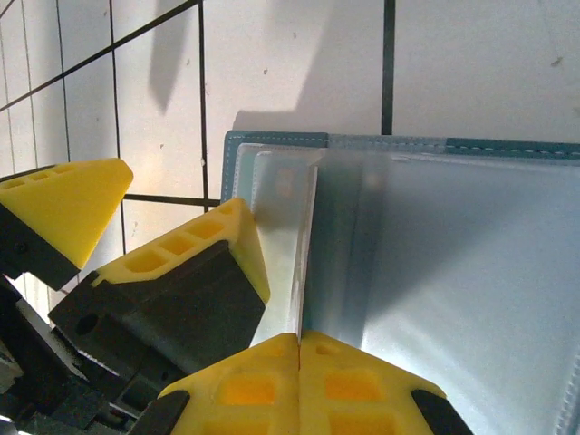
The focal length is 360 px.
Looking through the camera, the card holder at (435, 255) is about 11 centimetres away.
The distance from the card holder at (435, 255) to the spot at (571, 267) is 3 centimetres.
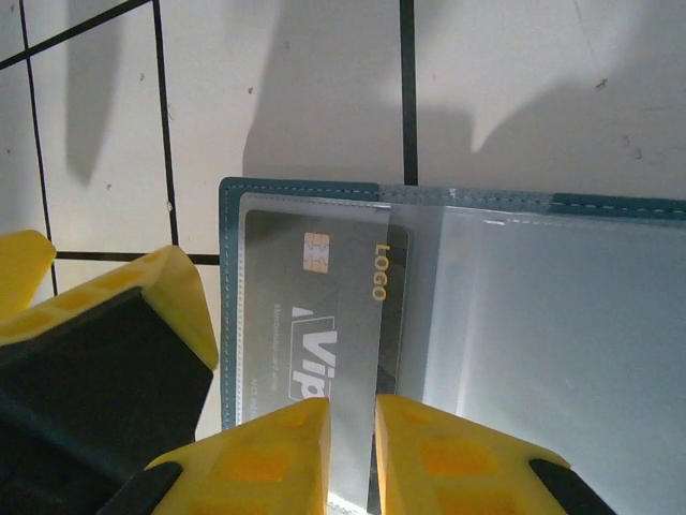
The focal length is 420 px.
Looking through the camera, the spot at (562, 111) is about 10 centimetres away.
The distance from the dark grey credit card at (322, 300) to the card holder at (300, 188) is 4 centimetres.
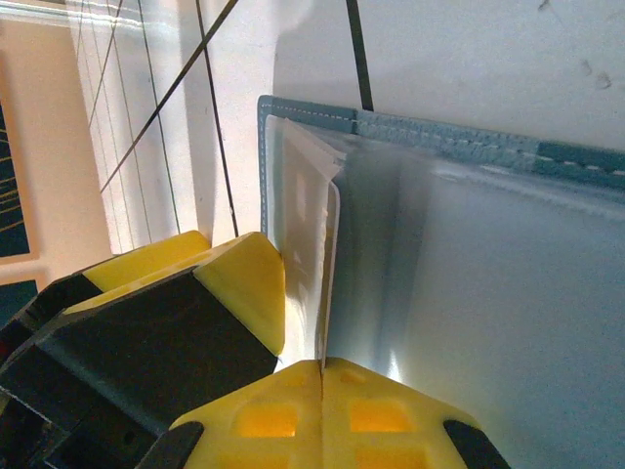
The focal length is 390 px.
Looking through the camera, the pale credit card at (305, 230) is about 11 centimetres away.
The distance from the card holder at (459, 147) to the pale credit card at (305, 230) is 5 centimetres.
